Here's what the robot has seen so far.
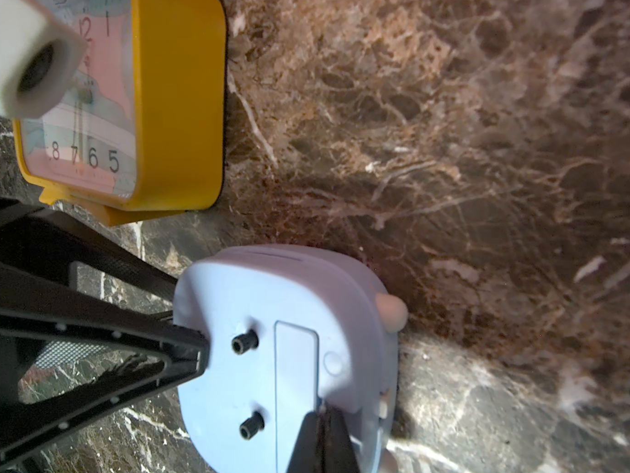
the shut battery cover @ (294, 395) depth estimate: 11.0 cm
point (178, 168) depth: 14.0 cm
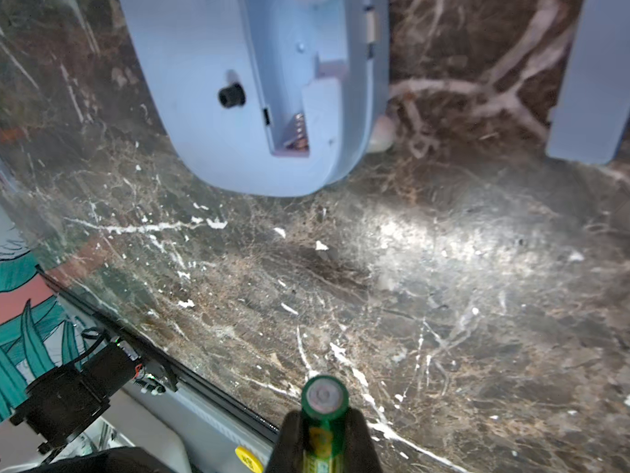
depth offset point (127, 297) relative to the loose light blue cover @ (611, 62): 32.4 cm
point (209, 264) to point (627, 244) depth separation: 15.2 cm
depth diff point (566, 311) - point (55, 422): -27.3 cm
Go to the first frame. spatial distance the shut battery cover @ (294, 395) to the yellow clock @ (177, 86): 12.6 cm
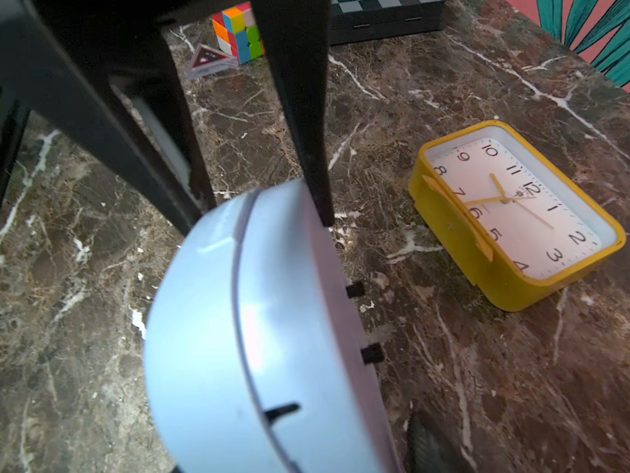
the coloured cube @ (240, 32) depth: 40.9 cm
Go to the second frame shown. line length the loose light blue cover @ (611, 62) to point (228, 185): 12.7 cm
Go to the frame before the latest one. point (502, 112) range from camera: 10.2 cm
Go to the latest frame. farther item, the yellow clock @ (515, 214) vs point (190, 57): point (190, 57)
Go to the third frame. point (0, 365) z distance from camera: 23.1 cm
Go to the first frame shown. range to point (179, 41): 13.2 cm
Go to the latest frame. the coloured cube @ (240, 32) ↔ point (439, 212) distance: 33.9 cm
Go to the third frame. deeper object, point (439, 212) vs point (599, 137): point (599, 137)
